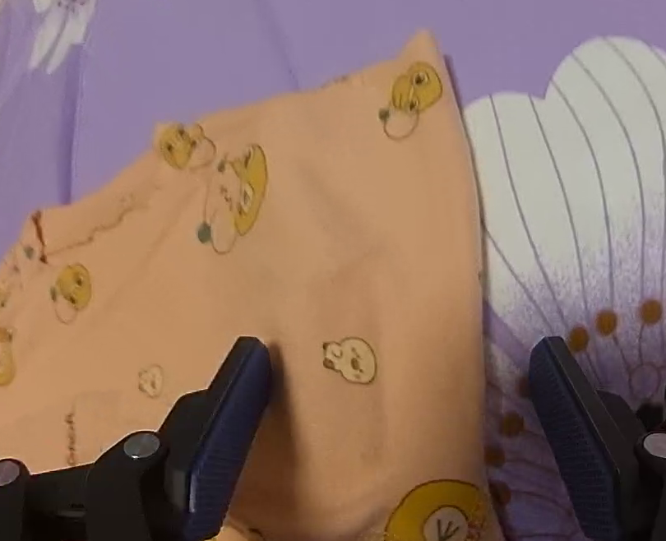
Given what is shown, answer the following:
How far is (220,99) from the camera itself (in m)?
0.230

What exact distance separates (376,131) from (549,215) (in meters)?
0.063

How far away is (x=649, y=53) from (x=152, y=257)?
19.7cm

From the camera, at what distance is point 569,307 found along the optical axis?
11.5 cm

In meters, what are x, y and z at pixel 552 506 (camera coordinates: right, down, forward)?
(0.047, 0.054, 0.098)

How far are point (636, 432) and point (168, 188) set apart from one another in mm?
194

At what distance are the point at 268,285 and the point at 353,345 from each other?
0.038 m

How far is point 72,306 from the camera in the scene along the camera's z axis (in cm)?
21.6

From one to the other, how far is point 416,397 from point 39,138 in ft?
1.224

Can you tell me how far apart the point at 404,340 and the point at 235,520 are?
0.224 feet

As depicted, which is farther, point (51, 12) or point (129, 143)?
point (51, 12)

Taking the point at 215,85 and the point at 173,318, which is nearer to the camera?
the point at 173,318

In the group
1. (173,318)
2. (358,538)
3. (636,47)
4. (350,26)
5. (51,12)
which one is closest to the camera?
(358,538)

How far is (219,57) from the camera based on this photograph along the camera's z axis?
25.0cm

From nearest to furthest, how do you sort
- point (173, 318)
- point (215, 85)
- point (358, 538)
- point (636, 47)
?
point (358, 538) → point (636, 47) → point (173, 318) → point (215, 85)

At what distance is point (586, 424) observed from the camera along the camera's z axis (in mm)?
79

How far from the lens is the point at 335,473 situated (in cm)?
11.8

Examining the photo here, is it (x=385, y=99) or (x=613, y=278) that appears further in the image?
(x=385, y=99)

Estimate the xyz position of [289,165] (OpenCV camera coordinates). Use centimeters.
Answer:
(-1.5, -3.6, 17.3)

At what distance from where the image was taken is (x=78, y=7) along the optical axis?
440 millimetres

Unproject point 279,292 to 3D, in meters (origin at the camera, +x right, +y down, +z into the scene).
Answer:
(-0.016, 0.007, 0.153)

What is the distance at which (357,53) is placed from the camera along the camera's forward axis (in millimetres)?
194

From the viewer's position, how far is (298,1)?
0.778 ft
